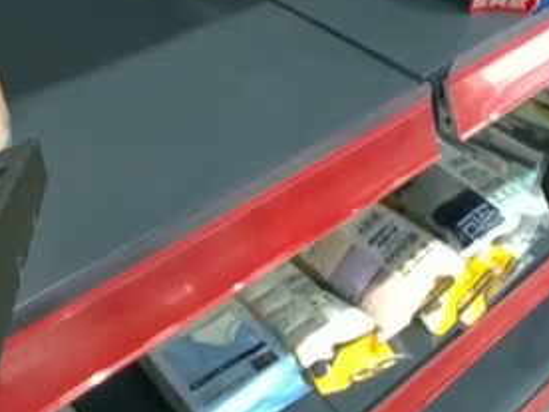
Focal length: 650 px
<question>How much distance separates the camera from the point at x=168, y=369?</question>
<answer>I'd say 66.3 centimeters.</answer>
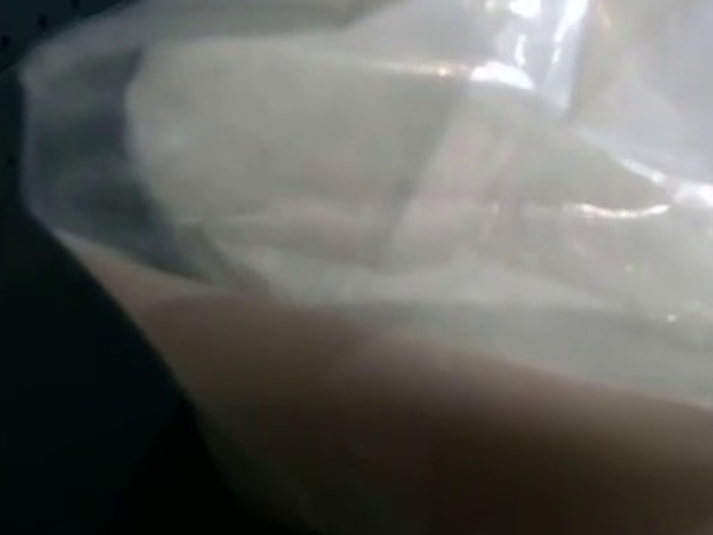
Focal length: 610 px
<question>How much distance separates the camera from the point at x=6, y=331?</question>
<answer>I'd say 28.1 centimeters.</answer>
